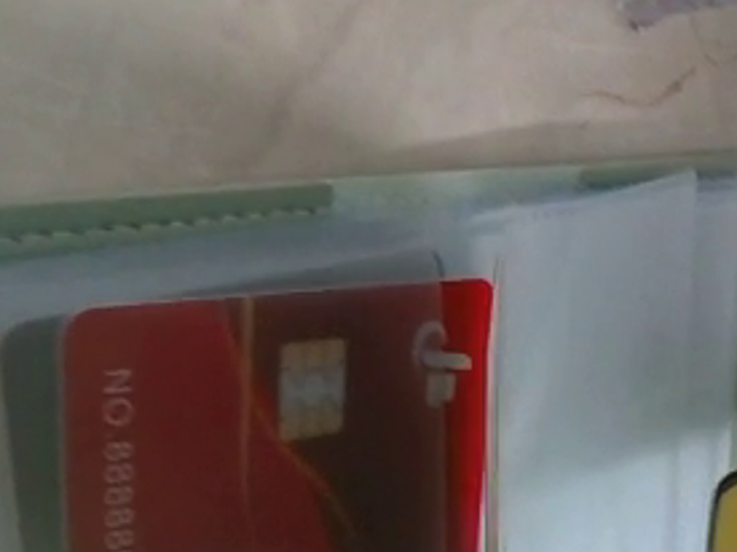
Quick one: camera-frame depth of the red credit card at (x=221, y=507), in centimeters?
11.2 cm
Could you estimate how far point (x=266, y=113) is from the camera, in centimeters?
12.2 cm
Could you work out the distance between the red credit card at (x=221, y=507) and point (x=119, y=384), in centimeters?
1.8 cm
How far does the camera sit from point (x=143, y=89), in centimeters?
11.2 cm
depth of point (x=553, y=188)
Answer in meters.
0.152 m
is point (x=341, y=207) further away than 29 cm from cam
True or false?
false
